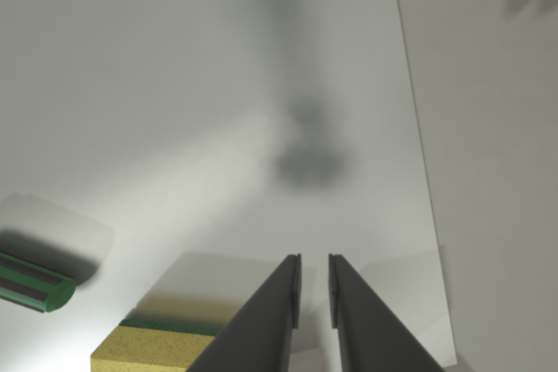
1. What left-right and up-down translation of the end effector aligns it with point (55, 8), leaving depth alone?
left 5.4 inches; up 4.6 inches
2. how far do the fingers have to go forward to get to point (436, 300)
2.9 inches
3. Am I to the right of the sponge at (147, 353), meaning I should slide left? True or false?
true
4. From the tips of the fingers, how far is it to point (30, 191)?
7.4 inches
